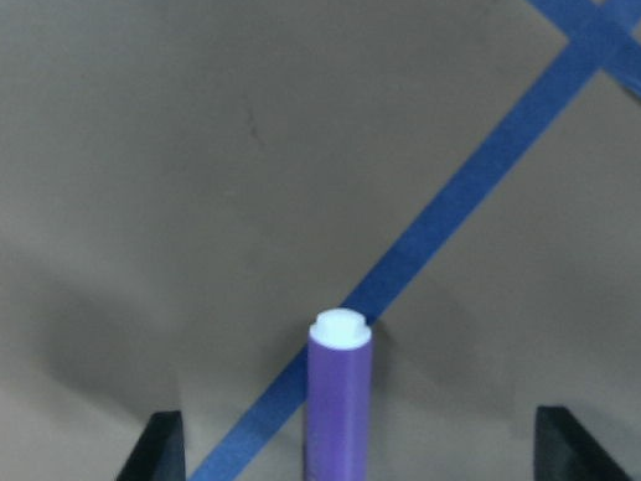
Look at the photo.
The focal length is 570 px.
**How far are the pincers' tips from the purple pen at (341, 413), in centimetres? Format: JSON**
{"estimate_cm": 2.0}

